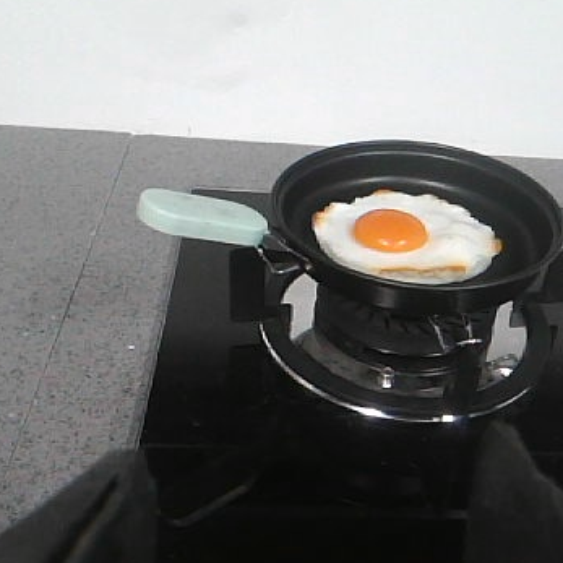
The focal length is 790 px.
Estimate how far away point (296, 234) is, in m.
0.445
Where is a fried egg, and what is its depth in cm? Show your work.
Position in the image: (401, 236)
Endpoints: (311, 225), (499, 248)
Size in pixels = sqrt((499 - 311)**2 + (248 - 225)**2) = 189 px
True size ~ 10.7 cm
Depth = focal length * true size / size in pixels = 790 * 10.7 / 189 = 44.7 cm
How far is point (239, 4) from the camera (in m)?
0.634
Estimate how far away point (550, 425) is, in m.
0.437
